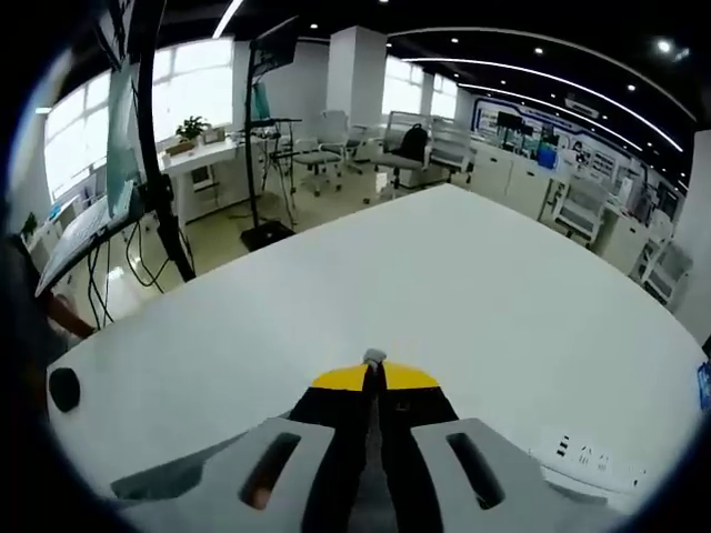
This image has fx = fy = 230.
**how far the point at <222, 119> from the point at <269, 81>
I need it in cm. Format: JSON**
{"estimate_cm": 103.3}

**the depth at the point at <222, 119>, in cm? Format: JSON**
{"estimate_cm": 290.2}

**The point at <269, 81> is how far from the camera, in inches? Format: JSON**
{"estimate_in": 115.8}

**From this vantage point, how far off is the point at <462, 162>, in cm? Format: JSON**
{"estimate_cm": 210.3}

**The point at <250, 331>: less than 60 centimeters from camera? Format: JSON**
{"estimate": true}

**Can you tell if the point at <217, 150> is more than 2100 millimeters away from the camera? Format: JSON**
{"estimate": false}

